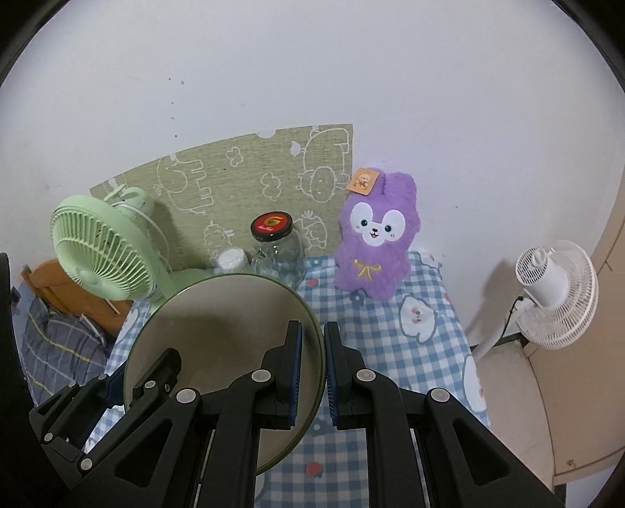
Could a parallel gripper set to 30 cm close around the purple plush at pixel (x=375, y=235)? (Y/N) Y.
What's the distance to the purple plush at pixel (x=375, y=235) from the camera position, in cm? 36.8 cm.
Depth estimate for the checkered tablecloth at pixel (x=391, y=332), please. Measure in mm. 375 mm.
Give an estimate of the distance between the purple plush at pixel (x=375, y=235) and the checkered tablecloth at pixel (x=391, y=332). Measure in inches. 6.4 in.
